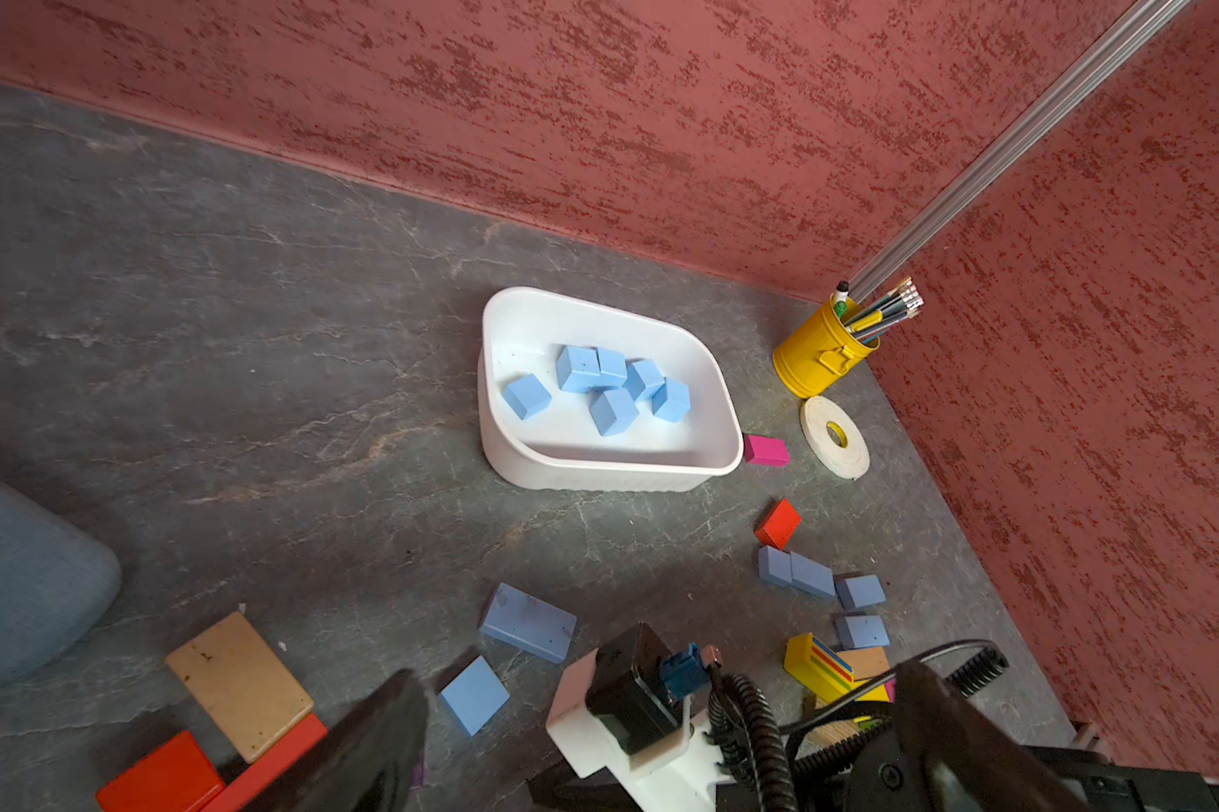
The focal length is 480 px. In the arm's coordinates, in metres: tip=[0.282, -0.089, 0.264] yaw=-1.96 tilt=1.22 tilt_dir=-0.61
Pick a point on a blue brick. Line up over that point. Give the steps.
Blue brick: pixel (526, 395)
Going straight down, the gripper lands at: (424, 786)
Offset right in the picture ~ 0.003 m
Offset up in the picture ~ 0.257 m
Picture right, in the arm's axes = (cos(yaw), sin(yaw)) = (cos(-1.96), sin(-1.96)) = (-0.379, -0.925)
Picture up, in the arm's axes = (-sin(yaw), cos(yaw)) = (0.925, -0.379)
Move = offset right * picture right + offset up * picture up = 0.003 * (-0.379, -0.925) + 0.257 * (0.925, -0.379) = (0.237, -0.100) m
Goal = tip + move = (0.282, -0.089) + (0.237, -0.100) = (0.519, -0.189) m
Distance to move = sqrt(0.237**2 + (-0.100)**2) = 0.257 m
Lined up before moving (within 0.02 m)? 0.257 >= 0.02, so no
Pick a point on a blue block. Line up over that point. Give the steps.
Blue block: pixel (521, 621)
Going straight down, the gripper lands at: (424, 786)
Offset right in the picture ~ 0.034 m
Offset up in the picture ~ 0.085 m
Picture right, in the arm's axes = (cos(yaw), sin(yaw)) = (cos(-1.96), sin(-1.96)) = (-0.379, -0.925)
Picture up, in the arm's axes = (-sin(yaw), cos(yaw)) = (0.925, -0.379)
Move = offset right * picture right + offset up * picture up = 0.034 * (-0.379, -0.925) + 0.085 * (0.925, -0.379) = (0.066, -0.064) m
Goal = tip + move = (0.282, -0.089) + (0.066, -0.064) = (0.348, -0.153) m
Distance to move = sqrt(0.066**2 + (-0.064)**2) = 0.092 m
Lined up before moving (within 0.02 m)? 0.092 >= 0.02, so no
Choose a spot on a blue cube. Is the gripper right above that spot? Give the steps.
Blue cube: pixel (611, 410)
Going straight down, the gripper lands at: (424, 786)
Offset right in the picture ~ 0.077 m
Offset up in the picture ~ 0.264 m
Picture right, in the arm's axes = (cos(yaw), sin(yaw)) = (cos(-1.96), sin(-1.96)) = (-0.379, -0.925)
Picture up, in the arm's axes = (-sin(yaw), cos(yaw)) = (0.925, -0.379)
Move = offset right * picture right + offset up * picture up = 0.077 * (-0.379, -0.925) + 0.264 * (0.925, -0.379) = (0.215, -0.171) m
Goal = tip + move = (0.282, -0.089) + (0.215, -0.171) = (0.497, -0.260) m
Distance to move = sqrt(0.215**2 + (-0.171)**2) = 0.275 m
Lined up (within 0.02 m)? 0.275 >= 0.02, so no
